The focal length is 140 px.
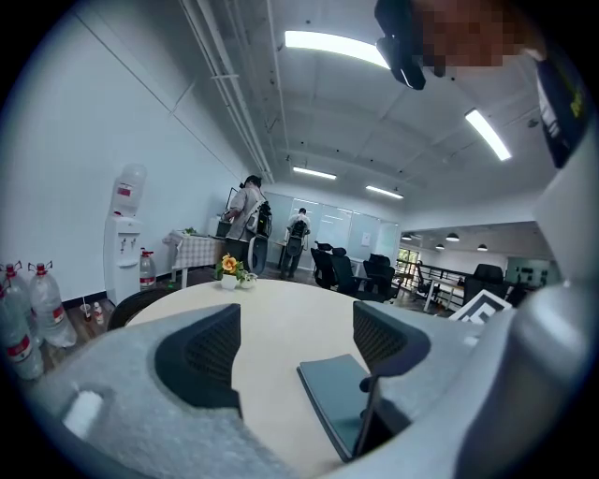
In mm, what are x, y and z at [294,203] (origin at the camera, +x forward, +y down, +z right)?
(4756, -1119, -125)

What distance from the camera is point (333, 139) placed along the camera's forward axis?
3253 mm

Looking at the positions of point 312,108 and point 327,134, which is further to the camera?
point 327,134

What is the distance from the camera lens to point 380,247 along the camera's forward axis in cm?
480.0

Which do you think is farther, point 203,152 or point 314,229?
point 314,229

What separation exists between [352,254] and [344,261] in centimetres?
293.5

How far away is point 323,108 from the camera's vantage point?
88.62 inches

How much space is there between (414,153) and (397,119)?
1.229 m

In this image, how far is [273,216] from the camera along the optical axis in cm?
472.8

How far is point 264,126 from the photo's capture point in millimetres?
2993

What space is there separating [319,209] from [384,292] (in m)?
3.458

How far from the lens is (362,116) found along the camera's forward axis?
87.96 inches

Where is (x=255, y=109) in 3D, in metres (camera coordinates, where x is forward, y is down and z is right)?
(2.441, -2.799, -0.929)

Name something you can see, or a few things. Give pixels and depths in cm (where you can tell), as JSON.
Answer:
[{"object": "water dispenser", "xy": [124, 234]}, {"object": "round pale table", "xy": [280, 304], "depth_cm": 53.5}, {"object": "closed grey notebook", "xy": [332, 398]}]

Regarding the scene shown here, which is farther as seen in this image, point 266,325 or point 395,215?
point 395,215

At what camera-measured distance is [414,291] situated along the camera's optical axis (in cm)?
360.7

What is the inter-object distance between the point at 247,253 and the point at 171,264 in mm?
1363

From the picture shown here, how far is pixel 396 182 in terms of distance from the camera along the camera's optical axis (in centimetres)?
414.5
